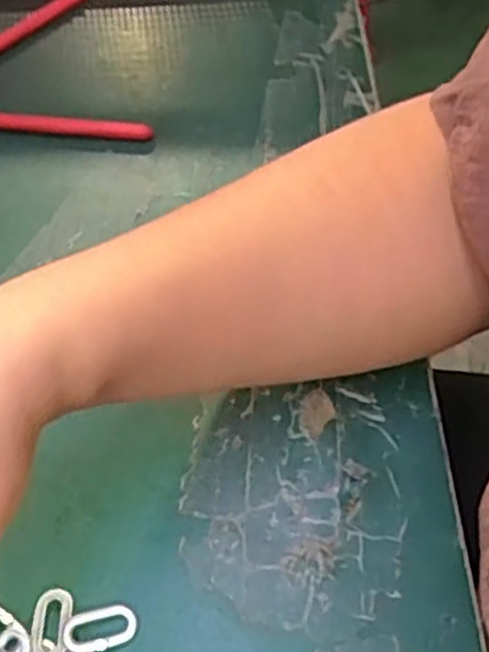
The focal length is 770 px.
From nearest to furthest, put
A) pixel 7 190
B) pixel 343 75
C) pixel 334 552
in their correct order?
pixel 334 552 < pixel 7 190 < pixel 343 75

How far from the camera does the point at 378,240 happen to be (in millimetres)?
271

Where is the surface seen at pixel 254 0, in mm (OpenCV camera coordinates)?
(5, -197, 476)

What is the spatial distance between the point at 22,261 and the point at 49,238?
0.058ft

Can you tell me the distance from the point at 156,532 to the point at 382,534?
8.5 cm

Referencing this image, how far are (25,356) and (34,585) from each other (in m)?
0.110

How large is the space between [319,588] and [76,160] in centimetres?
25.1

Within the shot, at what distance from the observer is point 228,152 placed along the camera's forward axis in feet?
1.336

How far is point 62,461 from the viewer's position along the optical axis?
312mm

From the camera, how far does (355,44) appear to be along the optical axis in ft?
1.470

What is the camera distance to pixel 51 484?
30.6cm

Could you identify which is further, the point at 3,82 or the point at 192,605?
the point at 3,82

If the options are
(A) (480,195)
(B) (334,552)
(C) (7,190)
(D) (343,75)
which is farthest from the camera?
(D) (343,75)

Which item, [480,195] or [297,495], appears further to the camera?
[297,495]

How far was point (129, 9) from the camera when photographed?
478 millimetres

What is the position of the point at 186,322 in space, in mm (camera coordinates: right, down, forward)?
(-19, -1, 244)

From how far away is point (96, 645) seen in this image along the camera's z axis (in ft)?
0.875

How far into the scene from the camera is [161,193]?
39.3 cm

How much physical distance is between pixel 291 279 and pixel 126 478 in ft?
0.363

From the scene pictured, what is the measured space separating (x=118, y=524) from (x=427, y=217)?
6.42 inches

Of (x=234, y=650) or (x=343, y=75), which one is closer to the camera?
(x=234, y=650)

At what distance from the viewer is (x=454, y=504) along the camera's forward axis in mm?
297

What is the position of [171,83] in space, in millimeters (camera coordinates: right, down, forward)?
(-42, -136, 435)
